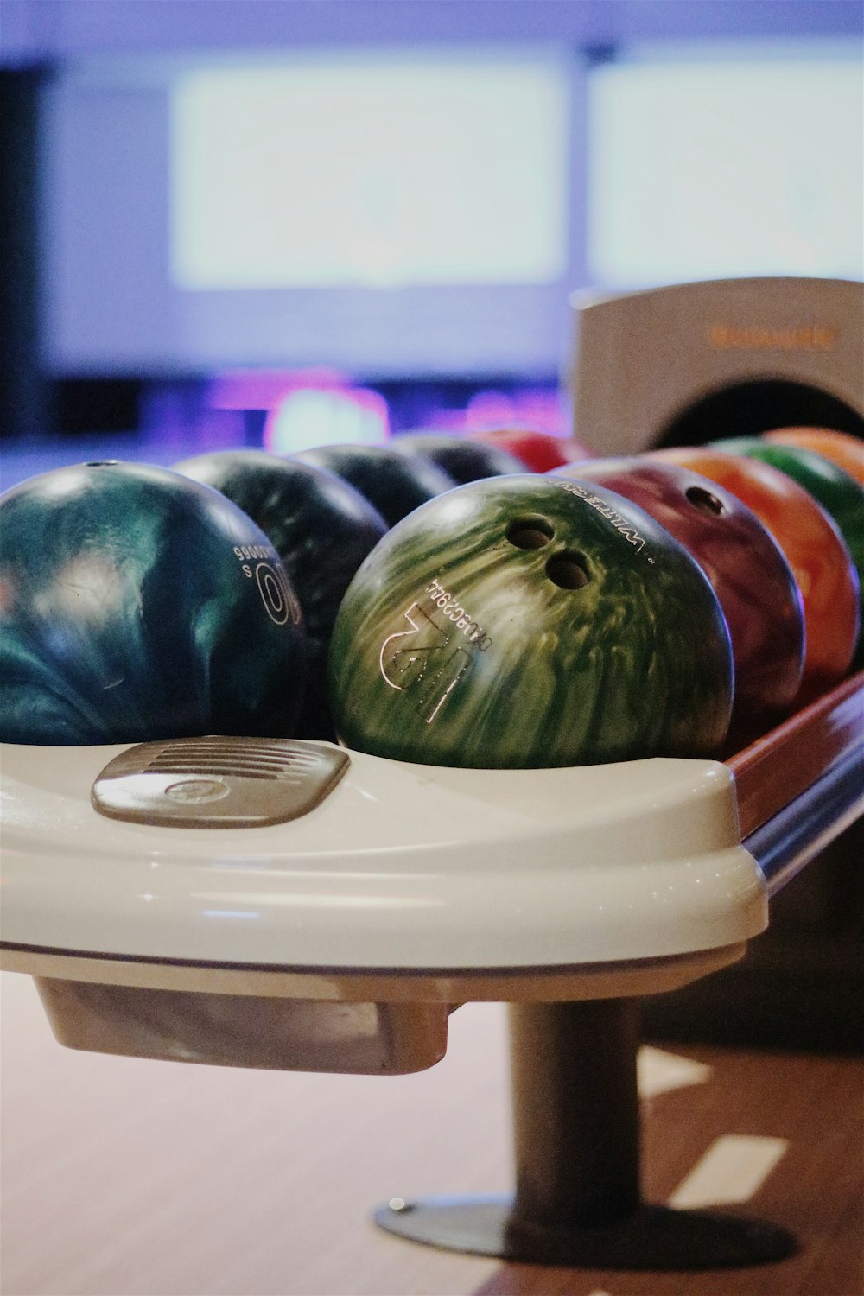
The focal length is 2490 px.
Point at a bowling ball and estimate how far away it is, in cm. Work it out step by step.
Location: (529, 634)
Edges: (334, 630), (727, 638)
Size in pixels = sqrt((727 - 334)^2 + (638 - 630)^2) = 393 px
Real size ≈ 21.3 cm
Distance from the camera = focal length * real size / size in pixels = 2490 * 21.3 / 393 = 135.0 cm
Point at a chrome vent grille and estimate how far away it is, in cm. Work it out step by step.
Location: (218, 782)
Edges: (91, 792), (345, 769)
Size in pixels = sqrt((345 - 91)^2 + (792 - 769)^2) = 255 px
Real size ≈ 13.4 cm
Distance from the camera = focal length * real size / size in pixels = 2490 * 13.4 / 255 = 130.8 cm
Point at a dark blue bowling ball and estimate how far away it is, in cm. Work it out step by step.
Location: (302, 541)
Edges: (263, 450), (333, 735)
Size in pixels = sqrt((333 - 263)^2 + (735 - 450)^2) = 293 px
Real size ≈ 18.4 cm
Distance from the camera = focal length * real size / size in pixels = 2490 * 18.4 / 293 = 156.4 cm
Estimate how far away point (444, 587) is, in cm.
134.9
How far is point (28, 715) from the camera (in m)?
1.398
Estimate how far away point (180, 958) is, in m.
1.241
